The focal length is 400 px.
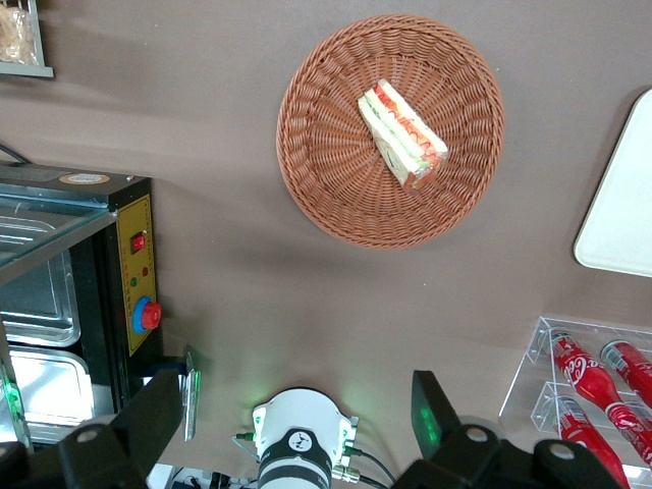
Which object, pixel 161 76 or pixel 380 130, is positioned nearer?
pixel 380 130

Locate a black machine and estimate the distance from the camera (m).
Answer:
(131,265), 0.556 m

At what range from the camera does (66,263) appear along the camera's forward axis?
20.44 inches

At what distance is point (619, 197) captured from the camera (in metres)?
0.569

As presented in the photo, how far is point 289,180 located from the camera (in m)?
0.532

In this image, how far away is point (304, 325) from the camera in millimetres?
679

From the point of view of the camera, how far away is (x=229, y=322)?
683mm

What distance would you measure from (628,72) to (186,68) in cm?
58.7

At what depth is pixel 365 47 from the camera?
494 millimetres

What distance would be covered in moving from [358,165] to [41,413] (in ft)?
2.115

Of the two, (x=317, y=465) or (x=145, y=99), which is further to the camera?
(x=317, y=465)

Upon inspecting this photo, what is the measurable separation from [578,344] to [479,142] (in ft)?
1.188

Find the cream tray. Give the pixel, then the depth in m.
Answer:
(620, 204), 0.573 m

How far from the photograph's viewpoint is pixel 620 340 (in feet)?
2.157

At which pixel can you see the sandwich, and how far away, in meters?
[402,139], 0.460 meters

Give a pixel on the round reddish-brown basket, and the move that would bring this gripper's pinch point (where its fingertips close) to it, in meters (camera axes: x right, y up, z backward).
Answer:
[327,174], offset (0.010, 0.161, -0.408)

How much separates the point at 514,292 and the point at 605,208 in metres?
0.179

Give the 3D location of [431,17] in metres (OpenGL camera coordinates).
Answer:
(0.131, 0.297, -0.503)

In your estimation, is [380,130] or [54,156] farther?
[54,156]

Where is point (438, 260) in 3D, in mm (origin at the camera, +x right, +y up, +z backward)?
(173, -16, -624)

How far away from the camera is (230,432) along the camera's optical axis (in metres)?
0.776
